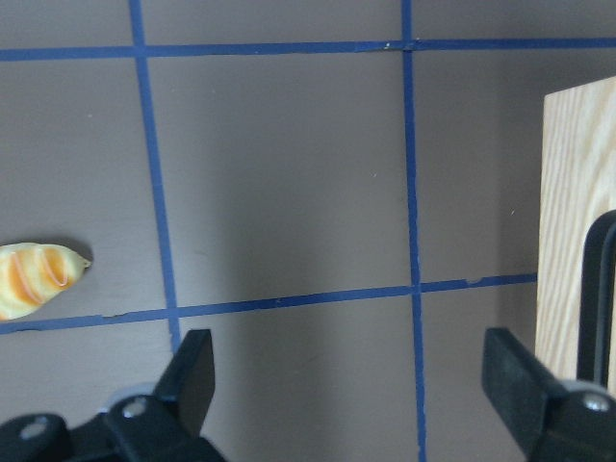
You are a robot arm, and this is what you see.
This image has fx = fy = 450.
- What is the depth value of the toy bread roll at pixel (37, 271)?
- 37.4 centimeters
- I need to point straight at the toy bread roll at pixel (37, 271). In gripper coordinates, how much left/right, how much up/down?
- 24.9 centimeters to the left; 4.1 centimeters down
